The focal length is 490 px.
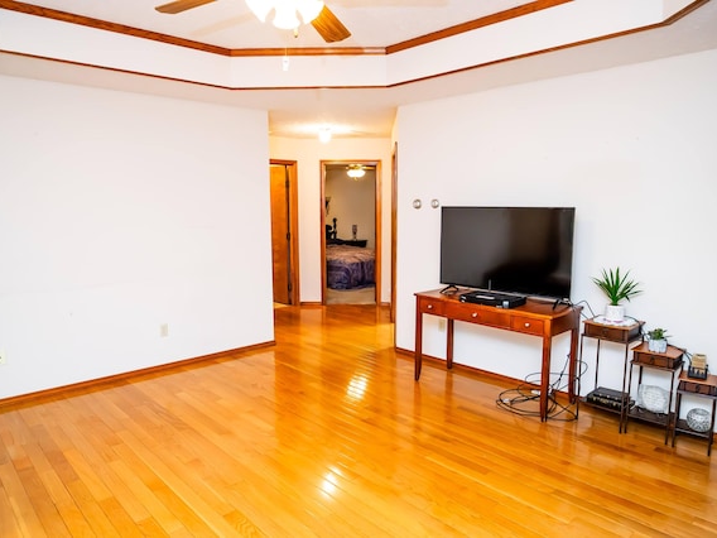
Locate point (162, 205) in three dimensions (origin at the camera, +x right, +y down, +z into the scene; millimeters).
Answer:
(-1743, -566, 4335)

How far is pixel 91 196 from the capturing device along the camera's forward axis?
394 centimetres

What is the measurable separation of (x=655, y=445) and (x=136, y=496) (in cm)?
301

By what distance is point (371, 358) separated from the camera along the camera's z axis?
480 cm

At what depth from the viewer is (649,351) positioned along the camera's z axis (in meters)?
3.09

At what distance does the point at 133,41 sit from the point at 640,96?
352 cm

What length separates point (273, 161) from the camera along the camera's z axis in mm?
6923

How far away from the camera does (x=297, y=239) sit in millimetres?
7179

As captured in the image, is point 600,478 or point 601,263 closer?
point 600,478

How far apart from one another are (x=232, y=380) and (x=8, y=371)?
5.39 ft

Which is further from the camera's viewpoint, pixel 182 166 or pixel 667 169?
pixel 182 166

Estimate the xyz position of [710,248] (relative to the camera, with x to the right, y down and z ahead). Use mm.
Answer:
(2191, -130, 3060)

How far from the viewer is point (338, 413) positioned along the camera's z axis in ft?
11.5

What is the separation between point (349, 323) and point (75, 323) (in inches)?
124

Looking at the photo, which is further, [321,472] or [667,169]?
[667,169]

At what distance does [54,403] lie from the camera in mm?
3672

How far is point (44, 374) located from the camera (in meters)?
3.81

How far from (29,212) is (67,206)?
0.26m

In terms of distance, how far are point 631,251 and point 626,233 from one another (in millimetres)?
135

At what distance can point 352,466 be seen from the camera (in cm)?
278

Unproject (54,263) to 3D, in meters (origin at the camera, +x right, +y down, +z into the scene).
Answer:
(-2.36, -0.04, 3.79)

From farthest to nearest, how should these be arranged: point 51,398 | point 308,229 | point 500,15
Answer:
point 308,229 → point 51,398 → point 500,15

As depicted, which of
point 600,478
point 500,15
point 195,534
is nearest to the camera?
point 195,534
